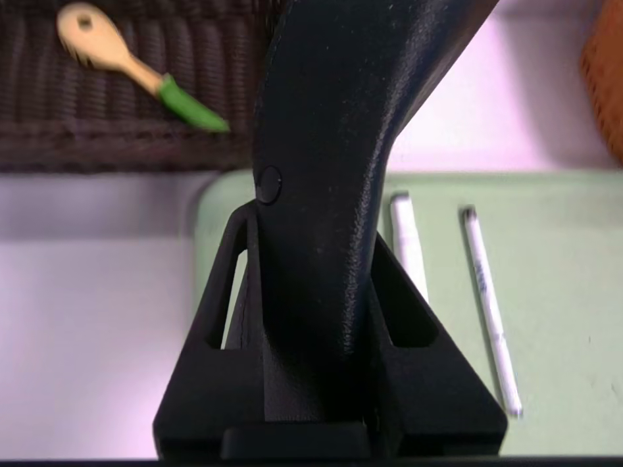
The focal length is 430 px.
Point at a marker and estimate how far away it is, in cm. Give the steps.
Position in the image: (497, 333)
Edges: (466, 207), (515, 417)
Span in pixels = √((515 - 466)² + (417 - 207)²) = 216 px
Actual span ≈ 14.2 cm
Distance = focal length · actual span / span in pixels = 430 · 14.2 / 216 = 28.3 cm
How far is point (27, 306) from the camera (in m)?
0.272
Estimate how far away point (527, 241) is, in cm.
31.2
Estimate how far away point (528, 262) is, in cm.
30.5
